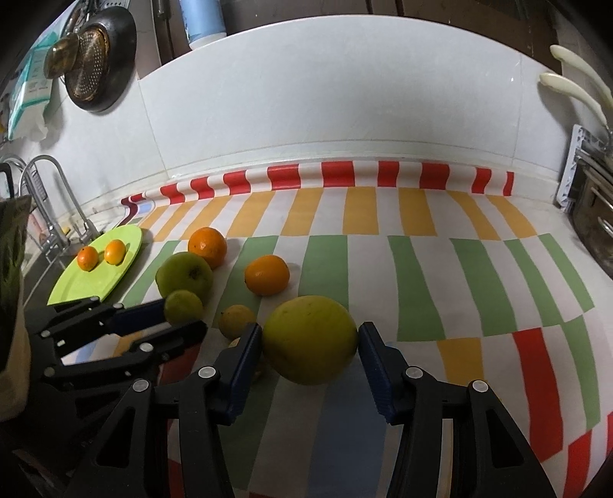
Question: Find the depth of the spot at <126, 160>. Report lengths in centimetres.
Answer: About 33.1 centimeters.

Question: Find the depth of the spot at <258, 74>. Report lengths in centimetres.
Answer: About 23.2 centimeters.

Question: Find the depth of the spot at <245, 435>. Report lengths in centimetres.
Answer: About 11.2 centimeters.

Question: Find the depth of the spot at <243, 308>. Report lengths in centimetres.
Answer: About 15.9 centimeters.

